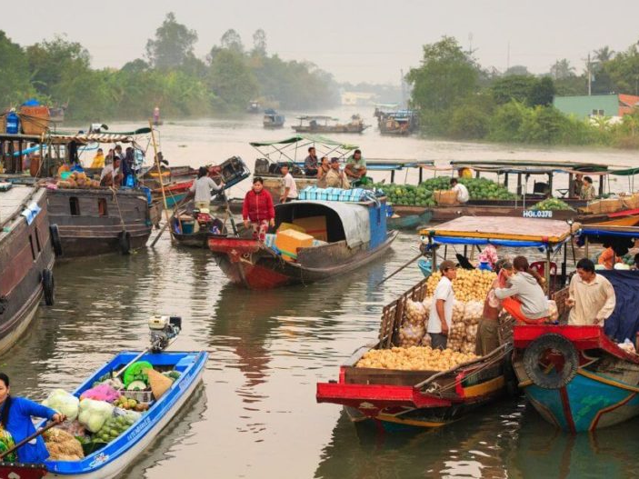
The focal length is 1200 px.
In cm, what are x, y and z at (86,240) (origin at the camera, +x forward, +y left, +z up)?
(2322, 455, -2)

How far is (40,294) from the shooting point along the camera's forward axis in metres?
17.7

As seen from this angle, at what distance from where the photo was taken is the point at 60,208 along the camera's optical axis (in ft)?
73.7

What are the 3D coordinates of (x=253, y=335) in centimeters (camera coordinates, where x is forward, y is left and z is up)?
(1724, 96, -139)

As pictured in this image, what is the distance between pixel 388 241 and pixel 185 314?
7129 mm

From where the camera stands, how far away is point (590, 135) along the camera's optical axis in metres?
72.4

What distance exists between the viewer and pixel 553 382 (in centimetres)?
1157

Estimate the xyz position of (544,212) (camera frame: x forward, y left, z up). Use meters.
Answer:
(26.62, -4.96, 0.60)

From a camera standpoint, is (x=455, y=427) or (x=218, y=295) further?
(x=218, y=295)

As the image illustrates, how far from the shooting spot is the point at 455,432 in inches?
488

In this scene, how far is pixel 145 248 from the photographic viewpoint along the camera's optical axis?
2548 cm

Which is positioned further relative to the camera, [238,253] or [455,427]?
[238,253]

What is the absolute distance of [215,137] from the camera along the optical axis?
254 feet

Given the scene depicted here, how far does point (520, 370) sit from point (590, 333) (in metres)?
0.82

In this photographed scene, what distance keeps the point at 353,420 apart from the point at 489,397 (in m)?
1.59

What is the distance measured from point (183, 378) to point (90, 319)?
598cm

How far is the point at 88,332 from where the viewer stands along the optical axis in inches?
673

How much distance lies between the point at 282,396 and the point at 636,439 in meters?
3.95

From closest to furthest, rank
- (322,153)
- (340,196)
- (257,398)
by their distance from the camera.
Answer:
1. (257,398)
2. (340,196)
3. (322,153)

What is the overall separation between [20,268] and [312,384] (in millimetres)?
4506

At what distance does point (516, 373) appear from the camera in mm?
11773

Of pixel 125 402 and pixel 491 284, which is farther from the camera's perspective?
pixel 491 284

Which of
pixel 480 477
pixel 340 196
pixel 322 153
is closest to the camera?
pixel 480 477
